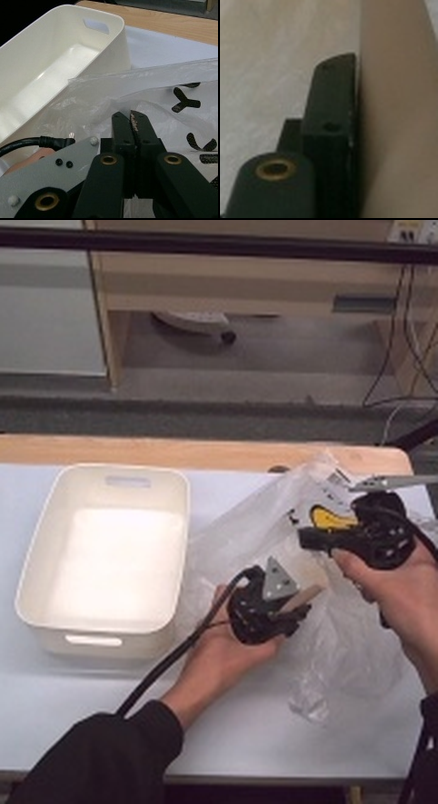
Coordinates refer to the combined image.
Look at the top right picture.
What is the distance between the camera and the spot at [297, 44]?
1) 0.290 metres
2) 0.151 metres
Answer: 2
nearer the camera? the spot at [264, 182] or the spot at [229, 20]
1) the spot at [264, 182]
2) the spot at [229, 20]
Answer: 1
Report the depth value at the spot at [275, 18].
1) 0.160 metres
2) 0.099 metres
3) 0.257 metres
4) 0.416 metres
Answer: 1
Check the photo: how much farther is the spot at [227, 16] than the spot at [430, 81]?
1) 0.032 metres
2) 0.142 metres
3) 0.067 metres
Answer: 3
